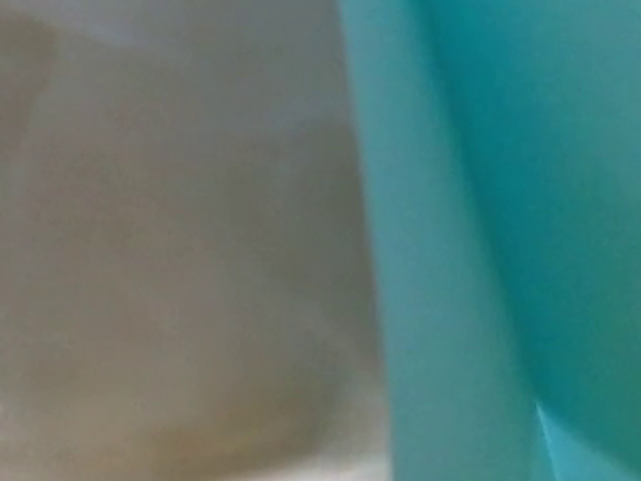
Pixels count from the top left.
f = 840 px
estimated depth of the surface at [409, 293]: 9.7 centimeters
est. distance the surface at [530, 24] to the surface at [477, 210]: 2.2 centimeters
the surface at [530, 24] depth: 8.5 centimeters
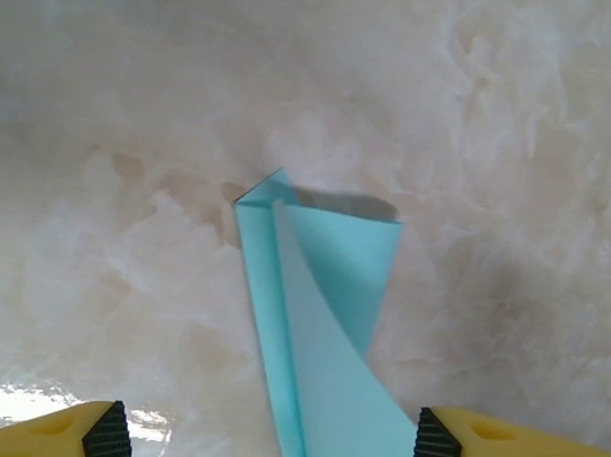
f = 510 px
estimated depth of the surface at [483, 288]: 26.2 centimeters
est. distance the surface at [202, 277] to the surface at [140, 284]: 2.1 centimeters
the surface at [255, 245] depth: 17.9 centimeters
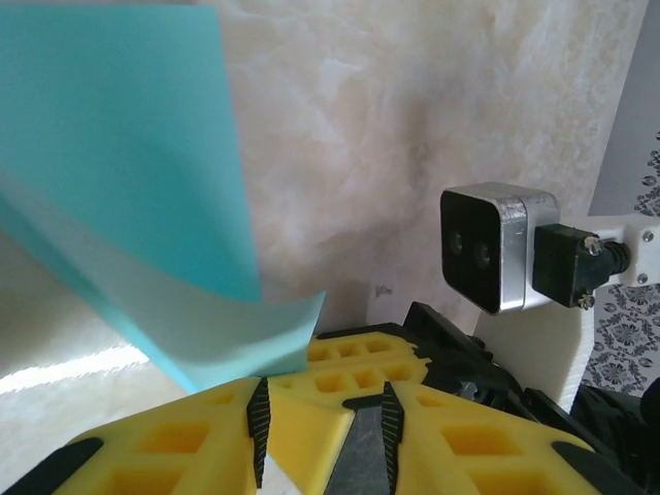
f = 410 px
estimated depth of the surface at [336, 110]: 15.0 centimeters
est. distance the surface at [68, 142] to the surface at [390, 329]: 13.0 centimeters
the surface at [390, 329] depth: 17.0 centimeters
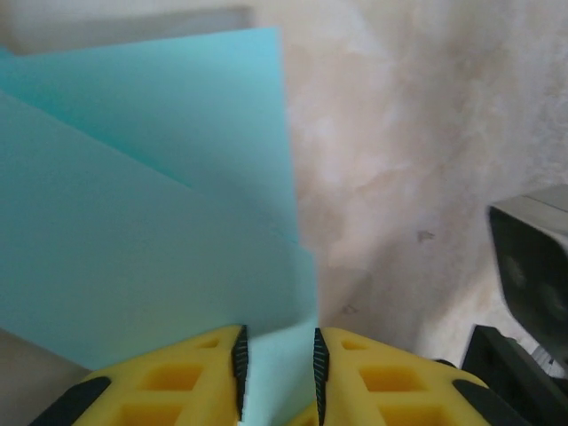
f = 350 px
estimated depth of the surface at [124, 374]: 6.5 centimeters
est. distance the surface at [274, 359] to the surface at [327, 365]: 2.8 centimeters
the surface at [257, 328] depth: 9.6 centimeters
